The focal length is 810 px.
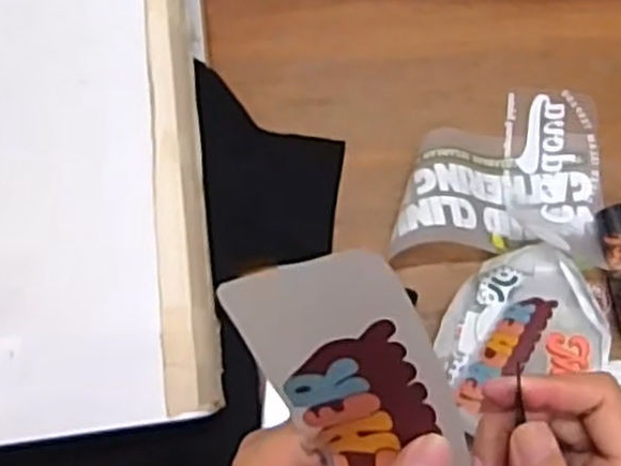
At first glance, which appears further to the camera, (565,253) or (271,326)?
(565,253)

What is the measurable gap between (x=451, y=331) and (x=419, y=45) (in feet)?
1.17

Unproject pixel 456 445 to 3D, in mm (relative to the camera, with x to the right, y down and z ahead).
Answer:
(56, 81, 302)

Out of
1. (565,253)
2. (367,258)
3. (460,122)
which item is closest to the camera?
(367,258)

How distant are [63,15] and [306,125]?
0.870 feet

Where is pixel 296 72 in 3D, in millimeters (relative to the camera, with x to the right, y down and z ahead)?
(-14, -183, 943)

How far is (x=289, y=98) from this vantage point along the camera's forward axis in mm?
922

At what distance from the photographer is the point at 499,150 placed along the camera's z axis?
886 millimetres

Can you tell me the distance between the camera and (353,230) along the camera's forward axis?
865 mm

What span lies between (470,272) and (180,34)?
372mm

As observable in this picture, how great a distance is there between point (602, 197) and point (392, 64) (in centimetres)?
28.5

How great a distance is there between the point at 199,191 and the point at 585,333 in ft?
1.29

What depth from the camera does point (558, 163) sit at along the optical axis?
88.0 cm

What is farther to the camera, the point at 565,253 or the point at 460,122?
the point at 460,122

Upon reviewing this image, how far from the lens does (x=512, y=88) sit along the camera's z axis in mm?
919

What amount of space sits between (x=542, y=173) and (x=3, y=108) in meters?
0.54

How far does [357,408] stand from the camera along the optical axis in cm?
29.9

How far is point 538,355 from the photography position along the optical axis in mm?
764

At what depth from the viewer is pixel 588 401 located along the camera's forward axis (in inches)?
11.85

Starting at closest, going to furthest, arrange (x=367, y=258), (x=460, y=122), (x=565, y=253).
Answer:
(x=367, y=258), (x=565, y=253), (x=460, y=122)

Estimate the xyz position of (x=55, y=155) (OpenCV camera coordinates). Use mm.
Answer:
(-210, -64, 714)

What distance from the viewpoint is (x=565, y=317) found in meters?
0.79
